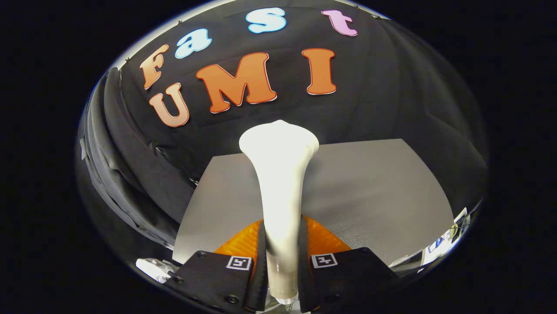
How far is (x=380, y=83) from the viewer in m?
0.625

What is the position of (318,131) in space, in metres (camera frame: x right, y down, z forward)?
(0.235, -0.232, 0.897)

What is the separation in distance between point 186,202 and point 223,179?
11.1 cm

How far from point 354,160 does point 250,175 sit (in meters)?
0.224

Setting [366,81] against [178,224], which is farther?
[366,81]

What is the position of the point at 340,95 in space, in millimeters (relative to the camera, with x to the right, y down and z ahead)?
(351, -469, 724)

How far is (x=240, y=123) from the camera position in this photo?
0.785 m

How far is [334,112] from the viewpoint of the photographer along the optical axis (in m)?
0.806

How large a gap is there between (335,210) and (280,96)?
0.718 m

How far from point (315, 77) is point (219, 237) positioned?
0.864 m

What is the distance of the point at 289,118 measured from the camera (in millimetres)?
811

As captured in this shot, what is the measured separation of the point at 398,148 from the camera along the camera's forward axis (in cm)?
27.7

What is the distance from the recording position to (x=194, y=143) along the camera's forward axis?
833mm

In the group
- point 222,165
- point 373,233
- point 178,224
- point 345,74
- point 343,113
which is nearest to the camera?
point 373,233

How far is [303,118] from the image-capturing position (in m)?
0.821

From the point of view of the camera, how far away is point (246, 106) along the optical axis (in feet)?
2.351

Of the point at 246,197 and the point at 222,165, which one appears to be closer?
the point at 246,197

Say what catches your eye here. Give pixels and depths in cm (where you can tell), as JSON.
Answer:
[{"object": "white garment steamer", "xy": [279, 183]}, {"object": "grey table", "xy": [383, 192], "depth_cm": 19.6}]
